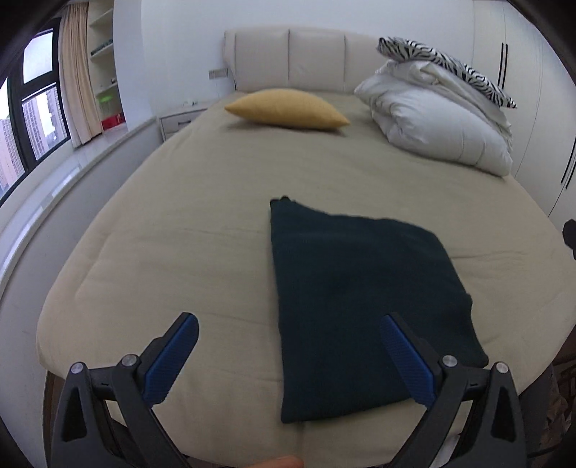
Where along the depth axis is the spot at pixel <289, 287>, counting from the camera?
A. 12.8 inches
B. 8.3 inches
B. 8.3 inches

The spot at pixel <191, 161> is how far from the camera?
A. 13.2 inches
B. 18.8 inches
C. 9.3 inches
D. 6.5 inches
B. 18.8 inches

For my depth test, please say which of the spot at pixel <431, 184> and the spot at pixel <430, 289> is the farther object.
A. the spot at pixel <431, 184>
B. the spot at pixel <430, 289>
A. the spot at pixel <431, 184>

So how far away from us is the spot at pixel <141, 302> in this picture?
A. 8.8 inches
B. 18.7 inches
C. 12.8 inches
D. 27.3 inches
A. 8.8 inches

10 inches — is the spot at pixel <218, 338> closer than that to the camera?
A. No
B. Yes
B. Yes

